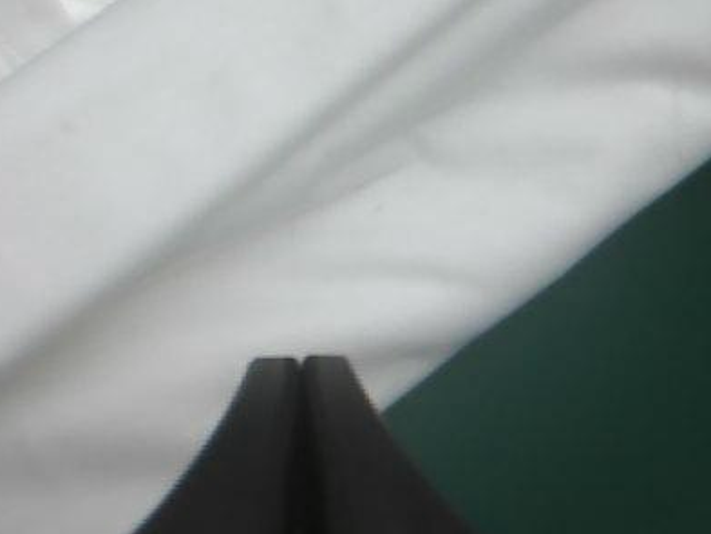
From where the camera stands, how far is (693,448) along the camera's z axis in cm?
26.5

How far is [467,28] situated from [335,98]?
42mm

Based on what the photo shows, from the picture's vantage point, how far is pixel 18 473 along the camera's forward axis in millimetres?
215

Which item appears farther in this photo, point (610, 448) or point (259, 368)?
point (610, 448)

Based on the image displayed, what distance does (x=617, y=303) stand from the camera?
25.9 centimetres

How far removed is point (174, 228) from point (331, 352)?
5.1cm

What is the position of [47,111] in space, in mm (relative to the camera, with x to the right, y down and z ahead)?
(-74, -38, 211)

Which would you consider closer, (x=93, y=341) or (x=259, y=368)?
(x=259, y=368)

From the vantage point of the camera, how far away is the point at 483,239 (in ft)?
0.789

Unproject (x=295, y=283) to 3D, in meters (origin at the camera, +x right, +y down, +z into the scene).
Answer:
(-0.015, 0.004, 0.232)

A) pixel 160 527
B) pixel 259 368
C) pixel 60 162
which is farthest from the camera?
pixel 60 162

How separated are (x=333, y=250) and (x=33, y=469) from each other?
0.090 m

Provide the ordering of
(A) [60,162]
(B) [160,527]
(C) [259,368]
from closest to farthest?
(B) [160,527] < (C) [259,368] < (A) [60,162]

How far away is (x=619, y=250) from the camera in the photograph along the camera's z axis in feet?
0.852

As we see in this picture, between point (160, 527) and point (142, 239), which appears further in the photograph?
point (142, 239)

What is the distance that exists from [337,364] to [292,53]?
0.125 metres

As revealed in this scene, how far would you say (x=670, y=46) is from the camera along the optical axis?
25.2cm

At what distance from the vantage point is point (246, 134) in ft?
0.719

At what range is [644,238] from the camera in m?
0.262

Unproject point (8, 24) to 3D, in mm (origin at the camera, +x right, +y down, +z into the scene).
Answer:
(-87, -61, 217)

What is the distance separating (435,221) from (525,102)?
0.140 feet

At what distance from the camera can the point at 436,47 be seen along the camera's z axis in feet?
0.765
